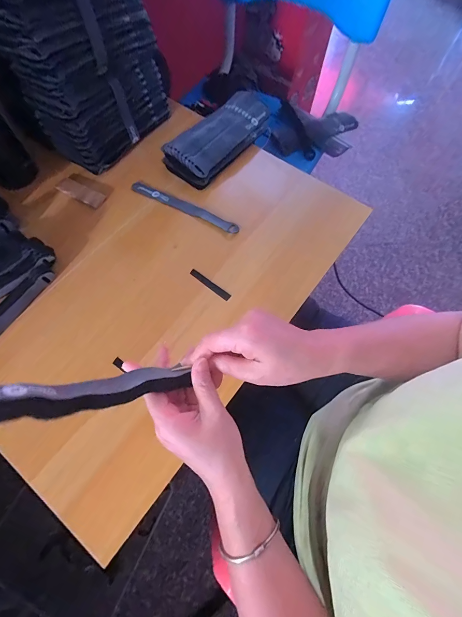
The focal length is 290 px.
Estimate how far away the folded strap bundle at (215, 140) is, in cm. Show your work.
Endpoints: (175, 174), (262, 101)
Real span ≈ 19.8 cm
Apparent span = √((262 − 175)² + (174 − 101)²) = 114 px
Depth = focal length × real span / apparent span = 290 × 19.8 / 114 = 50.4 cm
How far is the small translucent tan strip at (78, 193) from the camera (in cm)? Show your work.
Endpoints: (60, 181), (103, 202)
Real span ≈ 8.0 cm
Apparent span = √((103 − 60)² + (202 − 181)²) = 48 px
Depth = focal length × real span / apparent span = 290 × 8.0 / 48 = 48.3 cm
